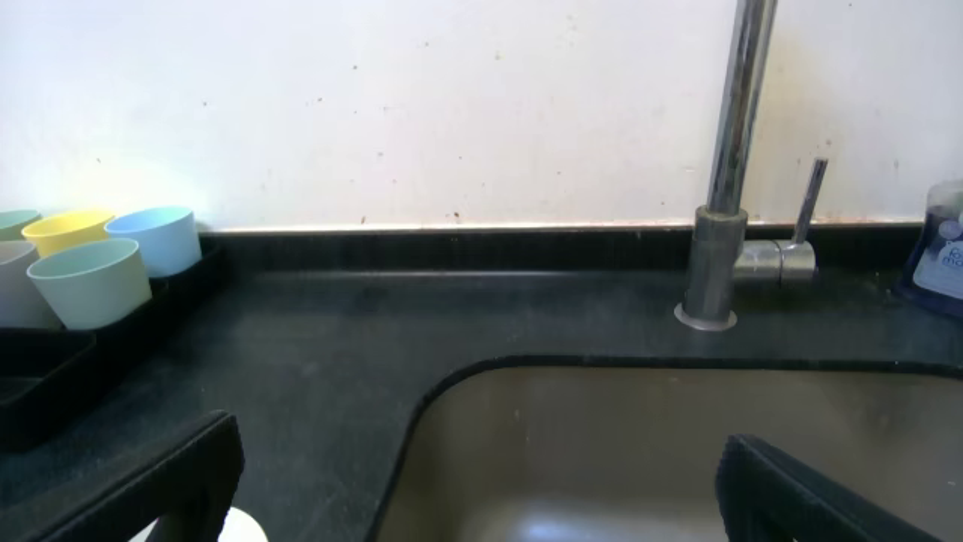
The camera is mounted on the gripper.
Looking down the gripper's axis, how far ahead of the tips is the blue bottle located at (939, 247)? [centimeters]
It's 27.4 cm.
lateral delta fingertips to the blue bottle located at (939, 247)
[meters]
Maybe 0.330 m right.
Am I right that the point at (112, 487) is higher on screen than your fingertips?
No.
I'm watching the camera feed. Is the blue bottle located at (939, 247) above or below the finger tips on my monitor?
In the photo, the blue bottle located at (939, 247) is above the finger tips.
